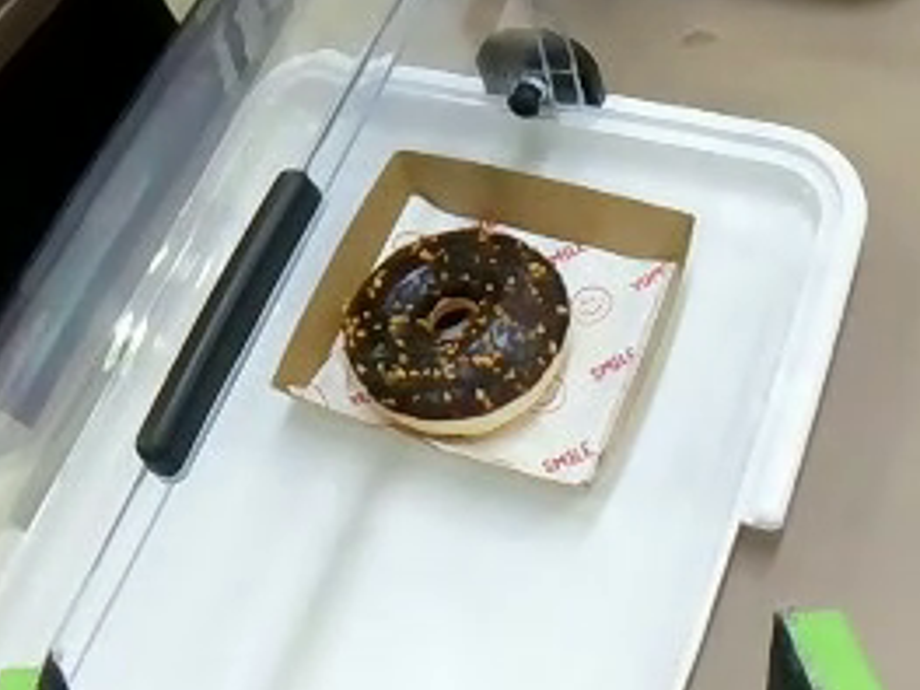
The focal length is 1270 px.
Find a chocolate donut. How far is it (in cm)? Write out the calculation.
Position in the image: (456, 330)
Endpoints: (344, 330), (568, 330)
Apparent size = 568 - 344 = 224 px
Actual size: about 9.2 cm
Distance from the camera = focal length * actual size / apparent size = 1270 * 9.2 / 224 = 52.2 cm
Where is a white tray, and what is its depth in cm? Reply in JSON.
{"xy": [379, 667], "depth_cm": 46.9}
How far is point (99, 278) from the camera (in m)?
0.386
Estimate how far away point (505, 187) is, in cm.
55.4
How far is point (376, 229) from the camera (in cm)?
56.1
